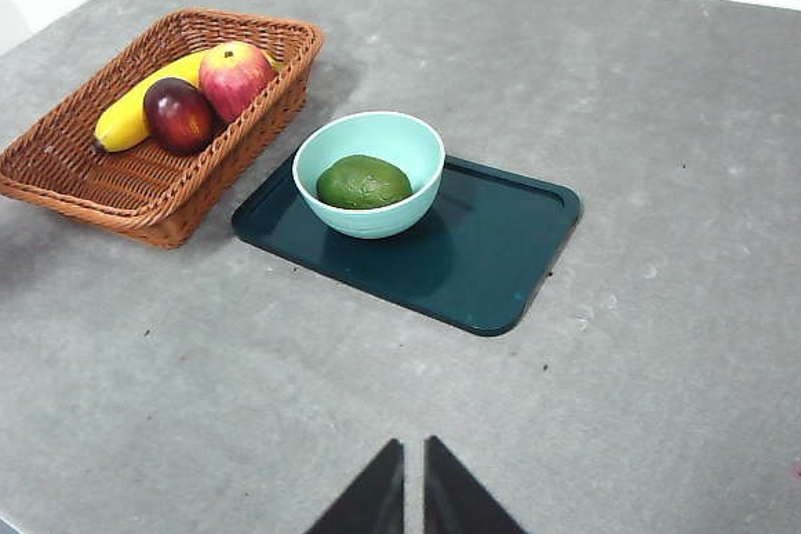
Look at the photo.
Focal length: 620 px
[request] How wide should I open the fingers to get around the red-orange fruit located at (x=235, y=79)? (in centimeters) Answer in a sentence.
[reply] The red-orange fruit located at (x=235, y=79) has a width of 6.8 cm.
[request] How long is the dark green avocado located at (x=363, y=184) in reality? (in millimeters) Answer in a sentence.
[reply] Based on the photo, the length of the dark green avocado located at (x=363, y=184) is estimated at 76 mm.
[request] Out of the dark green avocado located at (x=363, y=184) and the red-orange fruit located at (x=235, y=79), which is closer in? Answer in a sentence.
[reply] Out of the dark green avocado located at (x=363, y=184) and the red-orange fruit located at (x=235, y=79), closest to the camera is the dark green avocado.
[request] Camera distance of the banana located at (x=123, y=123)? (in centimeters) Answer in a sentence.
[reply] From the viewpoint of this photo, the banana located at (x=123, y=123) is 57.7 cm away.
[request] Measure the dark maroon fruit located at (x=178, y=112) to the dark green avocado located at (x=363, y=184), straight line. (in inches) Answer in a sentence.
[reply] From the dark maroon fruit located at (x=178, y=112) to the dark green avocado located at (x=363, y=184) it is 8.0 in.
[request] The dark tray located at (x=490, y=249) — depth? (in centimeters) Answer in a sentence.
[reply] From the lens, the dark tray located at (x=490, y=249) is about 49.5 cm away.
